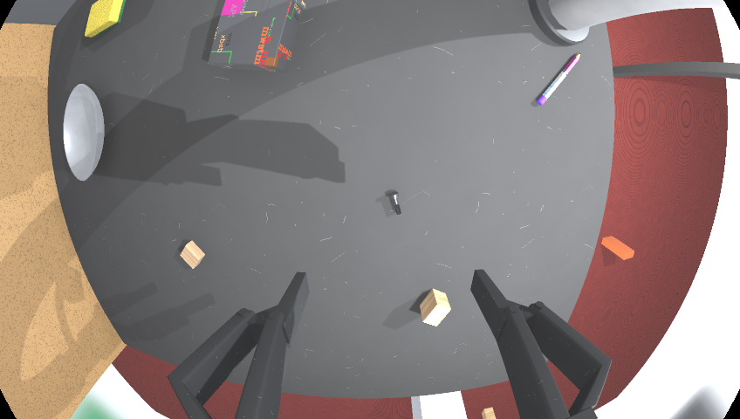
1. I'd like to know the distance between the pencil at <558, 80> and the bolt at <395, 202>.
About 24.8 centimeters apart.
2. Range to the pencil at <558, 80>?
About 21.7 centimeters from the camera.
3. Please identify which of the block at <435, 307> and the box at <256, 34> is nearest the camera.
The box sits closer.
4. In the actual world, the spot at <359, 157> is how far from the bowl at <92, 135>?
They're about 49.6 centimeters apart.
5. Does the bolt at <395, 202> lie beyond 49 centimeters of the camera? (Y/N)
N
